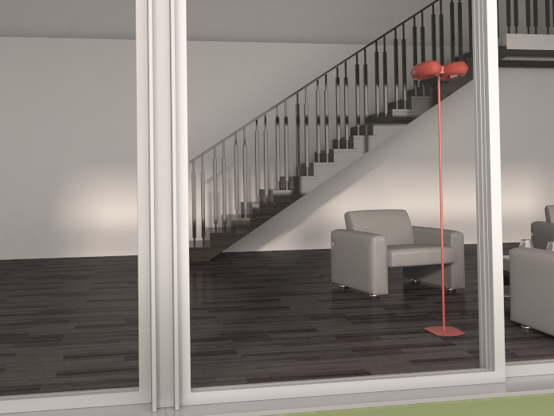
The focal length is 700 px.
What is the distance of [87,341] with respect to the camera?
15.1 ft

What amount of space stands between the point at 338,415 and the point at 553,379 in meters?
1.20

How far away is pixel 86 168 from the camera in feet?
31.5

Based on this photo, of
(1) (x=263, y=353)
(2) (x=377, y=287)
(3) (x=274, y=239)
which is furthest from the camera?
(3) (x=274, y=239)

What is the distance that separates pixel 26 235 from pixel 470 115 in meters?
6.69

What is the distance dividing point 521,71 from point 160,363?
30.3 ft

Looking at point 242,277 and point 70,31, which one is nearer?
point 242,277

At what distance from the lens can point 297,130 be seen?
9.17 meters

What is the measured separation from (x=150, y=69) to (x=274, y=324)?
8.28 feet

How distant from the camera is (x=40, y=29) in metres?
10.4

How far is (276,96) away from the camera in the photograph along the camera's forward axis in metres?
10.1

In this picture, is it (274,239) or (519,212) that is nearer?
(274,239)

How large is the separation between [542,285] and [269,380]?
196 cm

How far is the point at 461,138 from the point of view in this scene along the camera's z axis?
1070cm

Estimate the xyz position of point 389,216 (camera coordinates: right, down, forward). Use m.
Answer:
(1.09, 0.08, 6.88)

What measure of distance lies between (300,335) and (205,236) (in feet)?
16.3

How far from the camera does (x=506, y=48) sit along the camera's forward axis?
9.71 meters

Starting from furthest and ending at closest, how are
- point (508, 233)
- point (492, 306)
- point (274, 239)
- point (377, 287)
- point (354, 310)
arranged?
point (508, 233)
point (274, 239)
point (377, 287)
point (354, 310)
point (492, 306)

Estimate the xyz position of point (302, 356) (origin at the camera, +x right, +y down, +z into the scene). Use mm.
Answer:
(147, 862, 4171)

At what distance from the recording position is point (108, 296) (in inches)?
251

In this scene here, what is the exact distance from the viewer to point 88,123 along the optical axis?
9.60 m

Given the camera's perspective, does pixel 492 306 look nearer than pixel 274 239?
Yes

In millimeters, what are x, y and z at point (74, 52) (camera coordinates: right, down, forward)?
(-2786, -2138, 9514)
